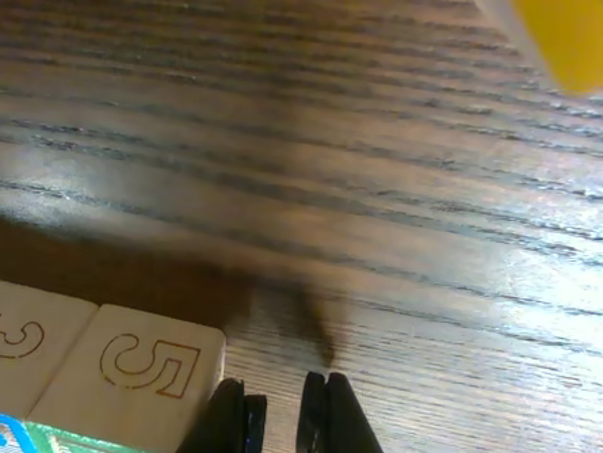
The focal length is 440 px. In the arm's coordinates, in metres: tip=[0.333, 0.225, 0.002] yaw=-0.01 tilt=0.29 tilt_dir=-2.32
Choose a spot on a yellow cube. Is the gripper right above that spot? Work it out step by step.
Yellow cube: pixel (596, 33)
Going straight down, the gripper lands at: (262, 362)
Offset right in the image ≈ 0.040 m
Offset up in the image ≈ 0.073 m
Image right, in the arm's axes = (cos(yaw), sin(yaw)) = (cos(-0.01), sin(-0.01)) = (1.000, -0.010)
Image up, in the arm's axes = (-sin(yaw), cos(yaw)) = (0.010, 1.000)
Move = offset right × image right + offset up × image up = 0.040 × (1.000, -0.010) + 0.073 × (0.010, 1.000) = (0.041, 0.073) m
New position = tip + move = (0.333, 0.225) + (0.041, 0.073) = (0.374, 0.298) m
Length of the move = √(0.041² + 0.073²) = 0.084 m
Lined up (within 0.02 m)? 0.084 ≥ 0.02, so no
